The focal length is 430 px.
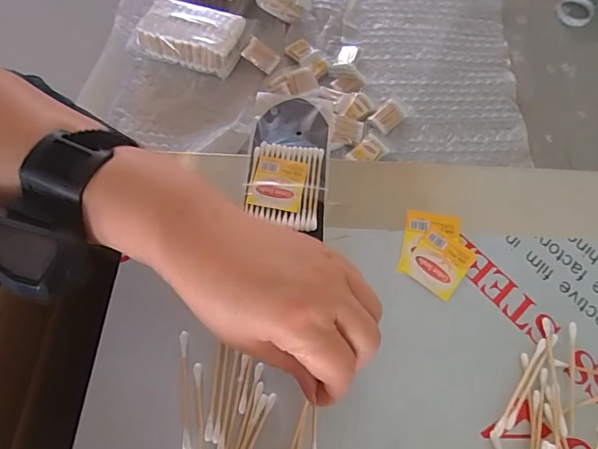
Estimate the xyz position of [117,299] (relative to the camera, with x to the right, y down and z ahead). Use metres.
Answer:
(-0.121, 0.050, 0.309)

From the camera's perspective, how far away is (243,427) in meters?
0.279

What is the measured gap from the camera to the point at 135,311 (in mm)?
312

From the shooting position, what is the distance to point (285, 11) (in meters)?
0.936

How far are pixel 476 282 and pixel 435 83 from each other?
0.718 metres

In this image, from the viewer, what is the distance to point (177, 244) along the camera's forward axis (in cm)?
23.1

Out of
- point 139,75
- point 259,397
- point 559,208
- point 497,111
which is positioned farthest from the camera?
point 139,75

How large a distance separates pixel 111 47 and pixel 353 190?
32.39 inches

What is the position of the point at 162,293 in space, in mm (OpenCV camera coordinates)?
(-92, 46, 311)

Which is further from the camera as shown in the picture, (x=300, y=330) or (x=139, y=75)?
(x=139, y=75)

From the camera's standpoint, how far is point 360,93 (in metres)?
0.877

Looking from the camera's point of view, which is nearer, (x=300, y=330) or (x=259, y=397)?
(x=300, y=330)

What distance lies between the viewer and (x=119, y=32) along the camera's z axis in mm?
950

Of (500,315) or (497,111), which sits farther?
(497,111)

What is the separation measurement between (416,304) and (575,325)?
110 mm

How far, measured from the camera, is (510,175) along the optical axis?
0.325m

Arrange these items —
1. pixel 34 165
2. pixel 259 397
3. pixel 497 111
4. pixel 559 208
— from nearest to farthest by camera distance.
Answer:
pixel 34 165 → pixel 259 397 → pixel 559 208 → pixel 497 111

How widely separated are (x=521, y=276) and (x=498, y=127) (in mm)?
658

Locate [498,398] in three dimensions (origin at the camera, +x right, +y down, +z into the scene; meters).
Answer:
(0.130, 0.112, 0.271)

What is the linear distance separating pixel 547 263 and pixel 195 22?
0.852 m

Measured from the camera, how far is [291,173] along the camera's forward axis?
33.8 centimetres

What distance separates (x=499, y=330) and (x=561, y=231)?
94 mm

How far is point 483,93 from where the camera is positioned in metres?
0.879
